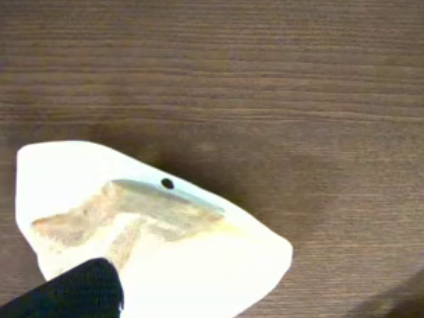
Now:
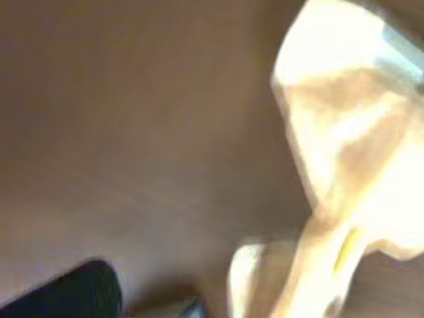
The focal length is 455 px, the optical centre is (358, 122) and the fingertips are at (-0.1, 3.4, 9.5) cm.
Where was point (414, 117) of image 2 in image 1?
[148, 229]
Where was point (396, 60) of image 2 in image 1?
[131, 177]
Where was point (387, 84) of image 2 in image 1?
[122, 204]
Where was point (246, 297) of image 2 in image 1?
out of view
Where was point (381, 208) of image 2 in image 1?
[144, 311]
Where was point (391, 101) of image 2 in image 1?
[126, 219]
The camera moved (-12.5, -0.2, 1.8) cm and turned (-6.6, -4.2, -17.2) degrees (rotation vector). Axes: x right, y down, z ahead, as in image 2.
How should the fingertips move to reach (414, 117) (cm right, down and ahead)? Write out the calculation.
In image 1: (148, 229)
Lens distortion: small
Without the rotation = (148, 229) rotated by (6.6, 4.2, 17.2) degrees = (176, 115)
Shift in x = 176 - 414 = -238 px
Pixels from centre = 176 - 358 = -182 px
Depth = (focal length * move right - pixels from centre * move ahead) / shift = (455 * (-12.5) - (-182) * 1.8) / (-238) = (-5687.5 - (-327.6)) / (-238) = -5359.9 / (-238) = 22.5 cm
Right of the camera = (x - centre x) * depth / focal length = (414 - 358) * 22.5 / 455 = 2.8 cm
Down from the camera = (y - centre y) * depth / focal length = (117 - 122) * 22.5 / 455 = -0.2 cm
From the fingertips = (right, down, depth) - fingertips = (2.8, -0.2, 22.5) - (-0.1, 3.4, 9.5) = (2.9, -3.6, 13.0) cm
Between the fingers? no
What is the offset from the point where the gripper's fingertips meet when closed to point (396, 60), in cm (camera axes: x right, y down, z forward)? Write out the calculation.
In image 1: (131, 177)
Lens distortion: small
Without the rotation = (131, 177) rotated by (6.6, 4.2, 17.2) degrees = (172, 62)
Shift in x = 172 - 396 = -224 px
Pixels from centre = 172 - 358 = -186 px
Depth = (focal length * move right - pixels from centre * move ahead) / shift = (455 * (-12.5) - (-186) * 1.8) / (-224) = (-5687.5 - (-334.8)) / (-224) = -5352.7 / (-224) = 23.9 cm
Right of the camera = (x - centre x) * depth / focal length = (396 - 358) * 23.9 / 455 = 2.0 cm
Down from the camera = (y - centre y) * depth / focal length = (60 - 122) * 23.9 / 455 = -3.3 cm
From the fingertips = (right, down, depth) - fingertips = (2.0, -3.3, 23.9) - (-0.1, 3.4, 9.5) = (2.1, -6.7, 14.4) cm
Between the fingers? no
